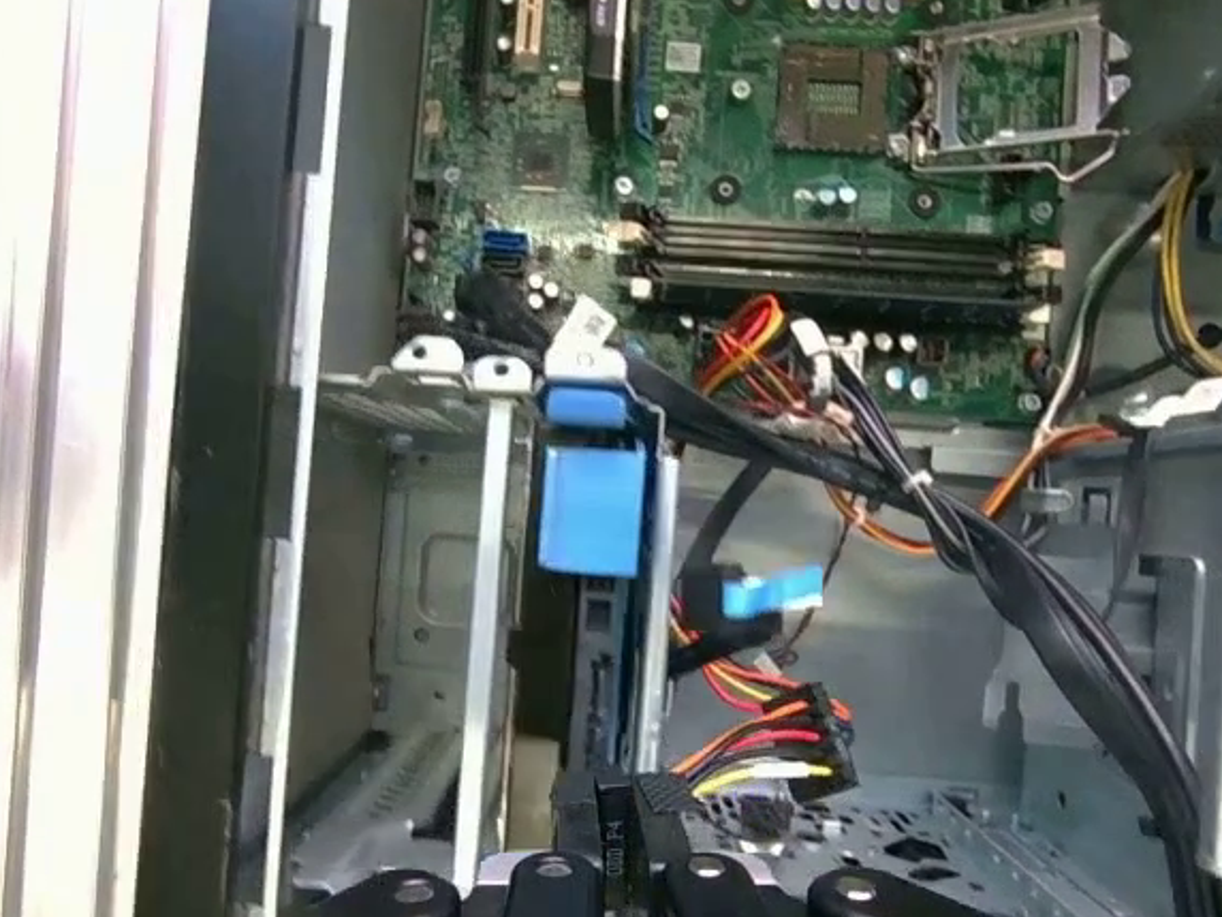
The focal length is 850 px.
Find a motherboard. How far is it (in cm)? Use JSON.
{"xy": [667, 144], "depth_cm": 32.3}
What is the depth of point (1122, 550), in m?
0.243
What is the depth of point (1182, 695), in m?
0.229
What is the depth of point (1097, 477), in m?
0.278
